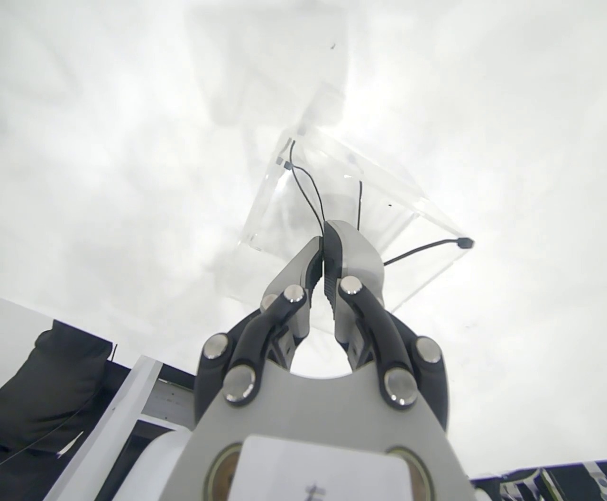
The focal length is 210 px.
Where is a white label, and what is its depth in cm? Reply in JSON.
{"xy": [275, 468], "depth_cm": 4.3}
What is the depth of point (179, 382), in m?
0.582
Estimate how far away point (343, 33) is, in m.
0.091
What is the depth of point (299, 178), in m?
0.126
